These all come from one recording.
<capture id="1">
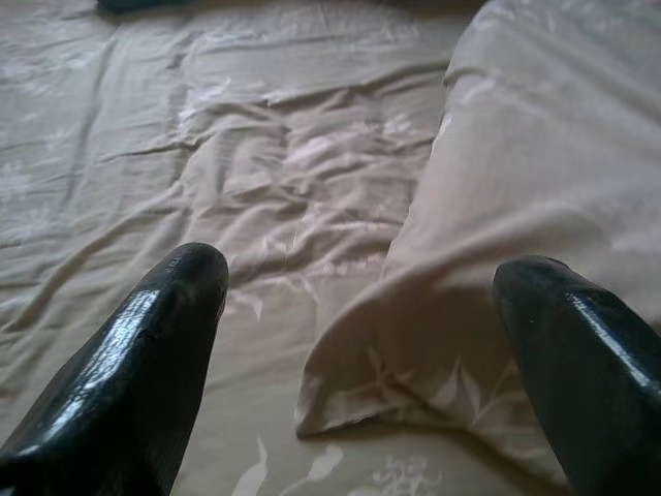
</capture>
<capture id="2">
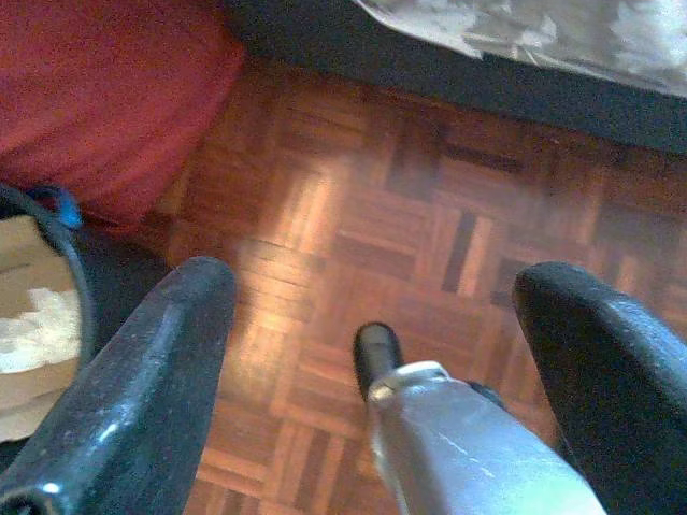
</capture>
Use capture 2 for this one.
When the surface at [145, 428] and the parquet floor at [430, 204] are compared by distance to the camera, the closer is the surface at [145, 428].
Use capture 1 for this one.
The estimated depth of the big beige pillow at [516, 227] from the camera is 30.9 centimeters.
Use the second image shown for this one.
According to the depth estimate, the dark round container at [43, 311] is 47.2 centimeters from the camera.
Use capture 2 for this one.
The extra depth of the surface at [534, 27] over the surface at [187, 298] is 33.9 centimeters.
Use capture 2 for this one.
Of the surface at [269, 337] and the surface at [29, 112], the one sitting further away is the surface at [269, 337].
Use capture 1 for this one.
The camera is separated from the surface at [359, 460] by 31.5 centimeters.
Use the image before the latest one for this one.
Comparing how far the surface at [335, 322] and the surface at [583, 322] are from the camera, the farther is the surface at [335, 322].
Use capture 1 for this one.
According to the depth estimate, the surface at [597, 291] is 7.4 centimeters from the camera.
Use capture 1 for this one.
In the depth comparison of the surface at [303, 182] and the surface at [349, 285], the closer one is the surface at [349, 285].
